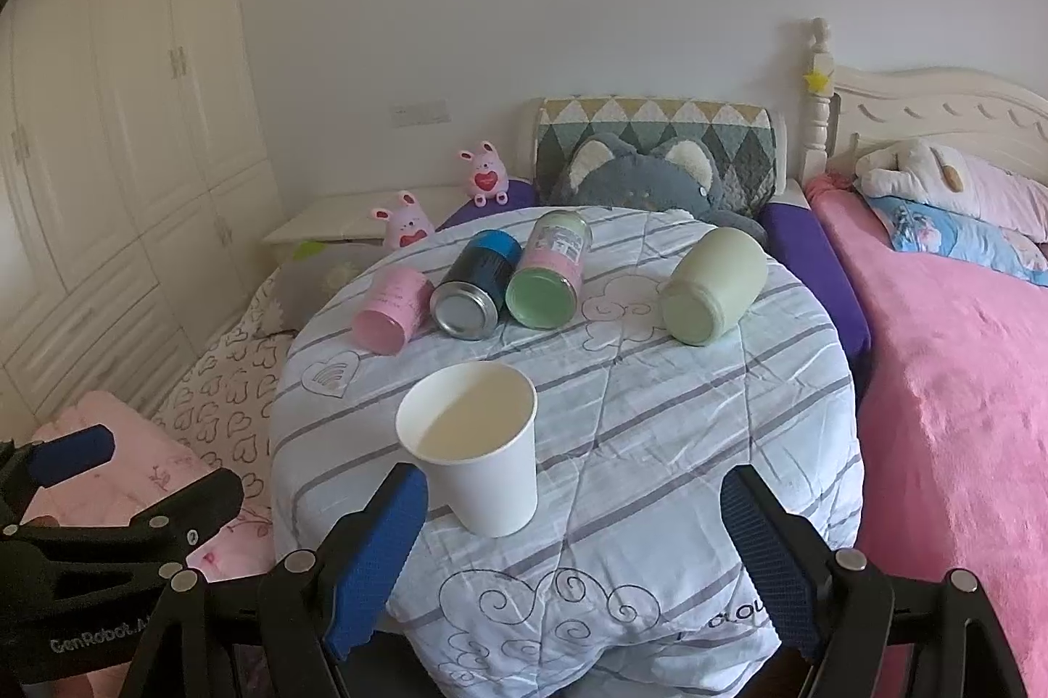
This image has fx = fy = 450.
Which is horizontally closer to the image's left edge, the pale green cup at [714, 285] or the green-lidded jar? the green-lidded jar
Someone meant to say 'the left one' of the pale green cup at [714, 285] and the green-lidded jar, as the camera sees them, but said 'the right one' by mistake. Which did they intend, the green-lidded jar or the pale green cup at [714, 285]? the green-lidded jar
